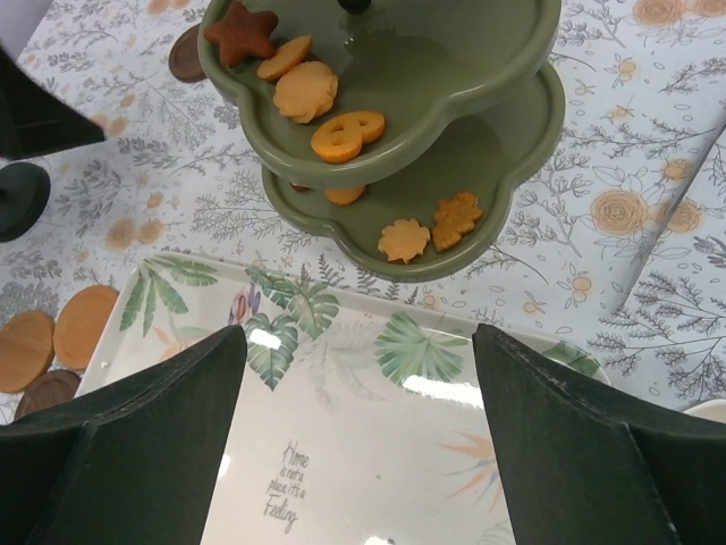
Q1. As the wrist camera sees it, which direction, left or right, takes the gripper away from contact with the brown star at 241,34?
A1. right

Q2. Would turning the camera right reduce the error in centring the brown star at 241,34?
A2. no

